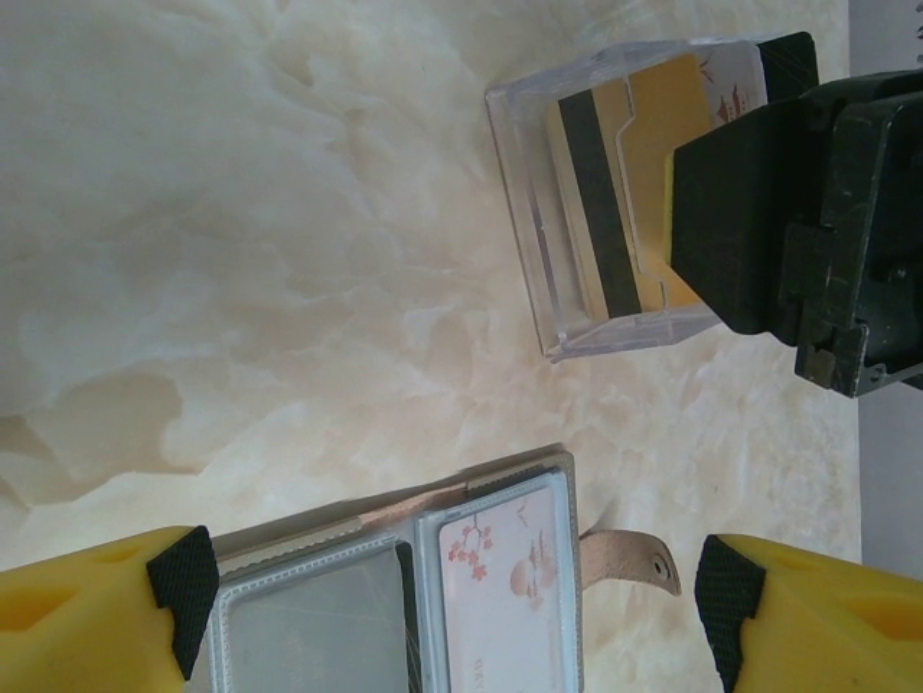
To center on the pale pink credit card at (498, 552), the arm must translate right.
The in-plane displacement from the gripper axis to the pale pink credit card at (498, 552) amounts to 0.6 in right and 2.9 in down.
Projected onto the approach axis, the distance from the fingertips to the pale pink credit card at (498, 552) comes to 3.0 in.
